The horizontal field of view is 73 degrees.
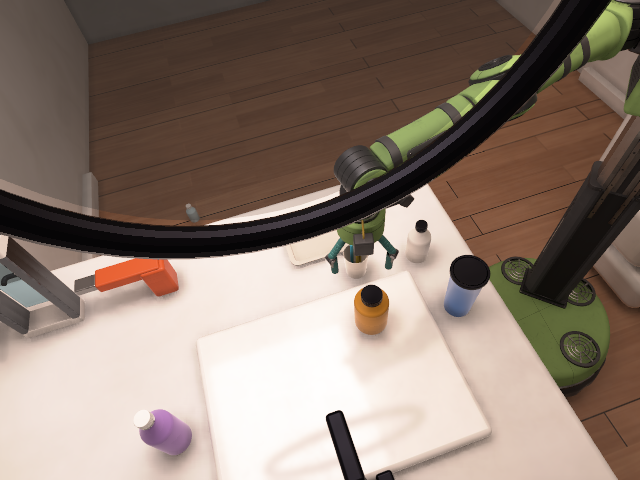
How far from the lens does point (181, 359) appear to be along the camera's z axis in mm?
1005

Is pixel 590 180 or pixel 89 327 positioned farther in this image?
pixel 590 180

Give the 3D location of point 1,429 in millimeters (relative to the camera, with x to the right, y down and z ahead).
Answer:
(-693, 412, 947)

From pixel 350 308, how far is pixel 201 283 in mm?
392

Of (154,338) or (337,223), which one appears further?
(154,338)

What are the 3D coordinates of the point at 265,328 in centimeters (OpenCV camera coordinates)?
(-12.6, 20.4, 100.5)

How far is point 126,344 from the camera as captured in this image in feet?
3.406

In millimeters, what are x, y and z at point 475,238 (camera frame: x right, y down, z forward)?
(784, -8, 2195)

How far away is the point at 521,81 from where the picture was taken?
421 mm

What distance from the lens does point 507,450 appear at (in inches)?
33.26

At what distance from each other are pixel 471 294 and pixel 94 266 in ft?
3.165

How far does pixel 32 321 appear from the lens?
106.1cm

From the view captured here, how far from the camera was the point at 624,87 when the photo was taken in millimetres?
2580

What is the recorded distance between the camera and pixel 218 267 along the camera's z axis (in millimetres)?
1142

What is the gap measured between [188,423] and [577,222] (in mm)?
1242

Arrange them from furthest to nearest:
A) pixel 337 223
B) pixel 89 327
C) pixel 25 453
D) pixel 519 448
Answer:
pixel 89 327 → pixel 25 453 → pixel 519 448 → pixel 337 223

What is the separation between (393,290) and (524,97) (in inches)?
25.97

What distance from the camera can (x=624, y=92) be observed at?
259.0 centimetres

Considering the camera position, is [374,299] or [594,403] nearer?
[374,299]

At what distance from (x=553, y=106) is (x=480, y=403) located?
2.421 meters

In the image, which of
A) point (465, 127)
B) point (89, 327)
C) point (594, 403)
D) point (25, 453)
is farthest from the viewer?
point (594, 403)

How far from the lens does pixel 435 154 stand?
472 mm

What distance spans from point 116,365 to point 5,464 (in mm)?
274
